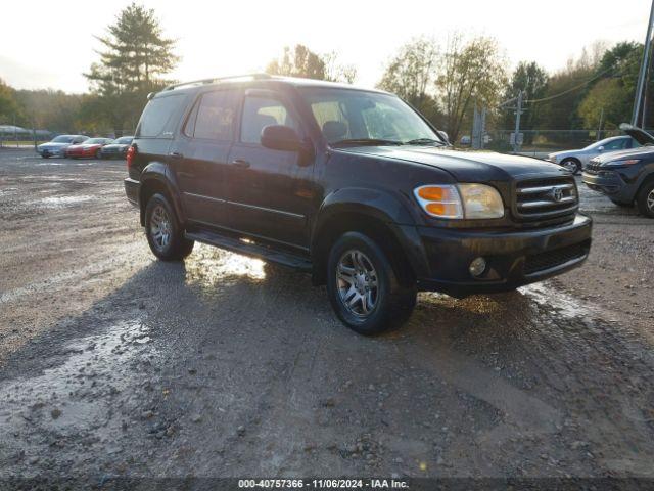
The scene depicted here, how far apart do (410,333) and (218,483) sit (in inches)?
80.1

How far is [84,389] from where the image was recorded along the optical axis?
3.12 metres

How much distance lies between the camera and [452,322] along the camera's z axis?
416 cm

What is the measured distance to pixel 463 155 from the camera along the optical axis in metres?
3.91

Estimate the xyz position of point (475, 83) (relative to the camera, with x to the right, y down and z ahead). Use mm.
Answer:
(11008, -11992, 37562)

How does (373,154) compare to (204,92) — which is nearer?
(373,154)

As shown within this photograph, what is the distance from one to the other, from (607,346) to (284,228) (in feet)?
8.74

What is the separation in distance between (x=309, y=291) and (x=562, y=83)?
75172 millimetres

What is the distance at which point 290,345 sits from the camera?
12.3 ft

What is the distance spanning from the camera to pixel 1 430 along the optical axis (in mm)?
2703

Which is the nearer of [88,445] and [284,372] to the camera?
[88,445]

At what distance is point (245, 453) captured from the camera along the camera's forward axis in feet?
8.20

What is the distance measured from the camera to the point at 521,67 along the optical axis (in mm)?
72688

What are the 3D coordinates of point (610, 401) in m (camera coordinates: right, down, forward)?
(1.64, 0.90, 2.94)

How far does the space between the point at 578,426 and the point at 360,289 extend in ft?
5.69

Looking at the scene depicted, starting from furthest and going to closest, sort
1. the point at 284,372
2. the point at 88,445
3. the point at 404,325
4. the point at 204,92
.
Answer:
1. the point at 204,92
2. the point at 404,325
3. the point at 284,372
4. the point at 88,445

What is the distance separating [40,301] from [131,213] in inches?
215

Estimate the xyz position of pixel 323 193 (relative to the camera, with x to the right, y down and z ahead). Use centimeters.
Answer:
(-3, -41, 399)

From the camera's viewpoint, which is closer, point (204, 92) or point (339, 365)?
point (339, 365)

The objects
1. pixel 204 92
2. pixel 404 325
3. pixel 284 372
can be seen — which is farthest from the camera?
pixel 204 92

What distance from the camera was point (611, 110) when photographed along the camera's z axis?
158ft

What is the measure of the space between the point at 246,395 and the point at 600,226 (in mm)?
7386

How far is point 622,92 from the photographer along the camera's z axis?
48.0 meters
